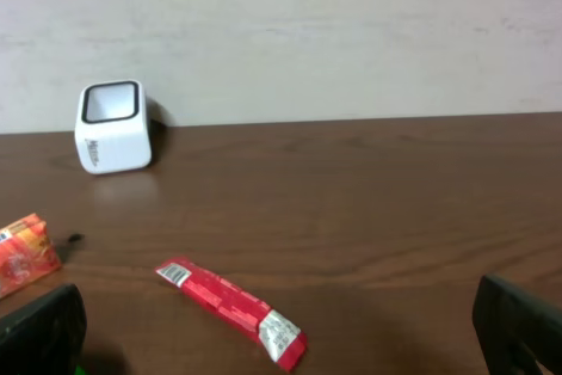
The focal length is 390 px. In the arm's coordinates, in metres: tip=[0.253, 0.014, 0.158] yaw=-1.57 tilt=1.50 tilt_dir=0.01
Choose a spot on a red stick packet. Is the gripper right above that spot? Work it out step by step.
Red stick packet: at (221, 296)
Where the gripper would land: below the image
Error right in the image ≈ -0.049 m
Error up in the image ≈ 0.144 m
Image right, in the arm's axes = (cos(yaw), sin(yaw)) = (cos(-1.57), sin(-1.57)) = (0.001, -1.000)
Image up, in the arm's axes = (-sin(yaw), cos(yaw)) = (1.000, 0.001)
Move = error right * image right + error up * image up = -0.049 * (0.001, -1.000) + 0.144 * (1.000, 0.001) = (0.144, 0.049) m
New position = tip + move = (0.253, 0.014) + (0.144, 0.049) = (0.397, 0.063) m
Distance to move = sqrt(0.144^2 + 0.049^2) = 0.152 m
Lined up (within 0.02 m)? 0.152 >= 0.02, so no
